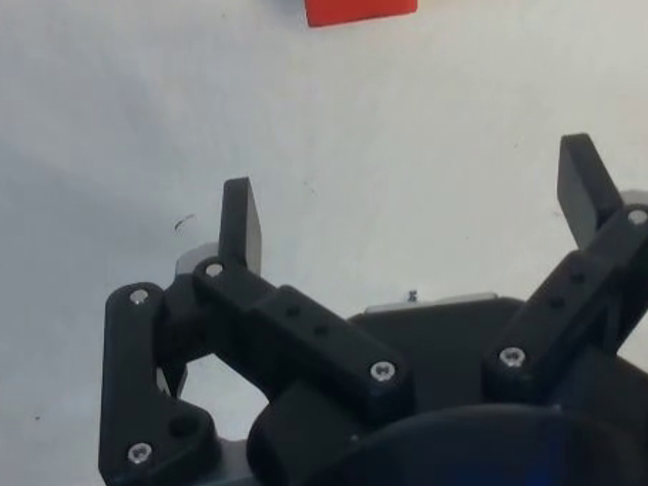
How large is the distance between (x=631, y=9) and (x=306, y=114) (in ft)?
0.565

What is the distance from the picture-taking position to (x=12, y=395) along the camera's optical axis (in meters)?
0.605

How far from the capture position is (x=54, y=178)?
0.494 metres

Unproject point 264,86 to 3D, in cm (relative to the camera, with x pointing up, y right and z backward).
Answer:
(8.3, -3.2, -46.5)

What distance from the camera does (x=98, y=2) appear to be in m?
0.432

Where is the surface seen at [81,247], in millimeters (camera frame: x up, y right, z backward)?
(-3, -147, -526)

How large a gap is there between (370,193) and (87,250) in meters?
0.176

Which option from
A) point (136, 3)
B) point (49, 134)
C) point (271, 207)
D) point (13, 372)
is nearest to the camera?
point (136, 3)

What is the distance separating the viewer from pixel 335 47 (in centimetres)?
45.5

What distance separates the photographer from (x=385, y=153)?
1.627ft

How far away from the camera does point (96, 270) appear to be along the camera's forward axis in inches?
21.16

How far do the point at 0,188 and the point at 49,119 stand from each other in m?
0.058

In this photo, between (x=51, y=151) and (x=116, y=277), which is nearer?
(x=51, y=151)

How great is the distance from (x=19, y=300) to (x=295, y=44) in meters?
0.247

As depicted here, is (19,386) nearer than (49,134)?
No

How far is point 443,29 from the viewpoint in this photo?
17.80 inches

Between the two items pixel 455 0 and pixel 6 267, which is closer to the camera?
pixel 455 0

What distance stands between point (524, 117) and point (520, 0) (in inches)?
2.67

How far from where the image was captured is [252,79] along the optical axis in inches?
18.22

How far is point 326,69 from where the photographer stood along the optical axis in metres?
0.462

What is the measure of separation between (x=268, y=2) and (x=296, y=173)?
0.333ft

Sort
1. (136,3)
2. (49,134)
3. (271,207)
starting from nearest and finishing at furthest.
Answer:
1. (136,3)
2. (49,134)
3. (271,207)

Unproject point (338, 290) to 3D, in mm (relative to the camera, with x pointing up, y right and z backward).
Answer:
(-30, 9, -559)
